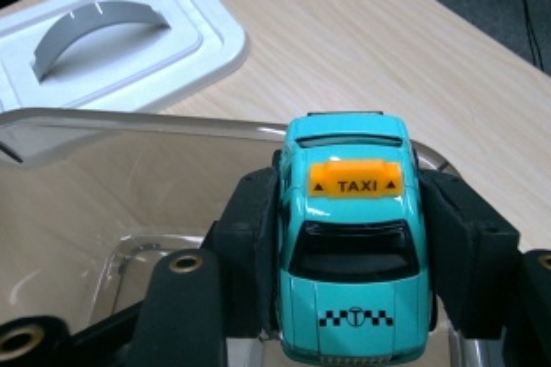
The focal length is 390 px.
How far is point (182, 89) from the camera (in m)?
0.345
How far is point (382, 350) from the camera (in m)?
0.081
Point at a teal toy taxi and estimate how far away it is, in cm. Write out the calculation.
Location: (354, 286)
Endpoints: (278, 239), (424, 239)
Size in pixels = 424 - 278 = 146 px
Physical size ~ 3.2 cm
Distance = focal length * physical size / size in pixels = 390 * 3.2 / 146 = 8.5 cm
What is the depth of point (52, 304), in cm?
26.4
